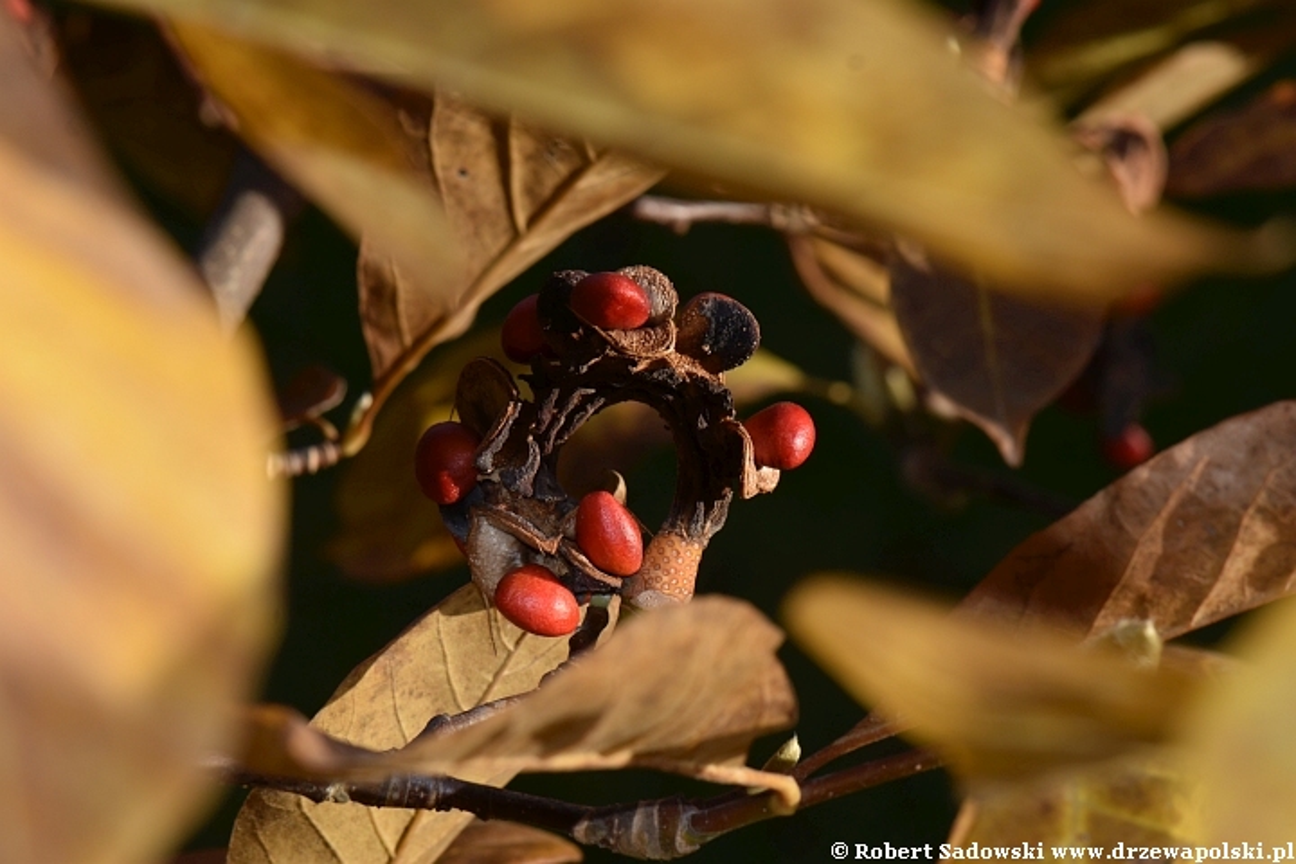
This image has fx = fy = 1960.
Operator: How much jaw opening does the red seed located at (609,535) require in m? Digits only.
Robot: 0.007
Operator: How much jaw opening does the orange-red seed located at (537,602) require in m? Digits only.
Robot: 0.007
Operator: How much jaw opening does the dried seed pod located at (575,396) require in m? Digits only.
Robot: 0.038
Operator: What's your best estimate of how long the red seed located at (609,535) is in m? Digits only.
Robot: 0.010
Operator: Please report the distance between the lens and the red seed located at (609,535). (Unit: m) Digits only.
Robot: 0.226
